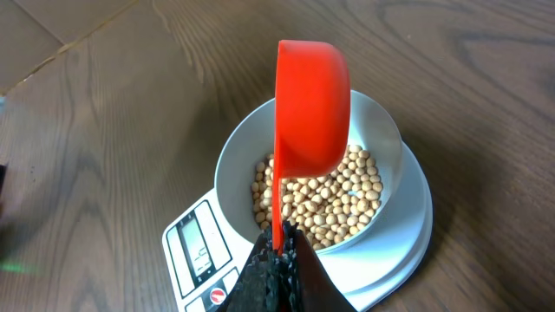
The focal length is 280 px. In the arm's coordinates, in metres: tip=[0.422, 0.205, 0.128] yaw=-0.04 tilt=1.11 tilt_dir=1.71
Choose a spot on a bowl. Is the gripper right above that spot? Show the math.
Bowl: at (373, 128)
Spot straight below the gripper: below the image
Offset right in the image ≈ 0.047 m
Offset up in the image ≈ 0.098 m
Image right, in the arm's axes = (cos(yaw), sin(yaw)) = (cos(-0.04), sin(-0.04)) = (0.999, -0.040)
Image up, in the arm's axes = (-sin(yaw), cos(yaw)) = (0.040, 0.999)
Move = offset right × image right + offset up × image up = 0.047 × (0.999, -0.040) + 0.098 × (0.040, 0.999) = (0.051, 0.096) m
Goal = tip + move = (0.422, 0.205) + (0.051, 0.096) = (0.473, 0.301) m
Length of the move = √(0.051² + 0.096²) = 0.109 m
Lined up (within 0.02 m)? 0.109 ≥ 0.02, so no
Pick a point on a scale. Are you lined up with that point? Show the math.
Scale: at (206, 250)
Spot straight below the gripper: below the image
Offset right in the image ≈ -0.103 m
Offset up in the image ≈ 0.050 m
Image right, in the arm's axes = (cos(yaw), sin(yaw)) = (cos(-0.04), sin(-0.04)) = (0.999, -0.040)
Image up, in the arm's axes = (-sin(yaw), cos(yaw)) = (0.040, 0.999)
Move = offset right × image right + offset up × image up = -0.103 × (0.999, -0.040) + 0.050 × (0.040, 0.999) = (-0.101, 0.054) m
Goal = tip + move = (0.422, 0.205) + (-0.101, 0.054) = (0.321, 0.259) m
Length of the move = √((-0.101)² + 0.054²) = 0.115 m
Lined up (within 0.02 m)? 0.115 ≥ 0.02, so no
